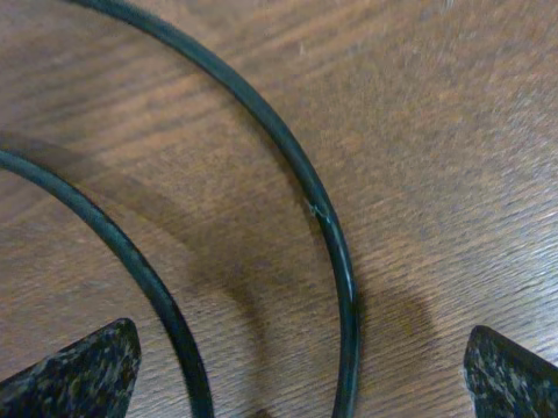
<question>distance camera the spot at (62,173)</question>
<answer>Its depth is about 5.1in.</answer>
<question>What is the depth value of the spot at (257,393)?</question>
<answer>Roughly 4.6in from the viewpoint.</answer>
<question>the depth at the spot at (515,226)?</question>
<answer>The spot at (515,226) sits about 4.2in away.</answer>
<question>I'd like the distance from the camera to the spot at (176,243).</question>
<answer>I'd estimate 4.8in.</answer>
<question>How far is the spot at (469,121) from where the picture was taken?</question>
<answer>Maybe 4.3in.</answer>
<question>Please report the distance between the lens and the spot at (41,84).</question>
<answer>Estimated at 5.2in.</answer>
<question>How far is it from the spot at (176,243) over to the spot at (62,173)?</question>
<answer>Somewhere around 1.8in.</answer>
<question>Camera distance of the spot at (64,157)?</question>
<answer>Approximately 5.1in.</answer>
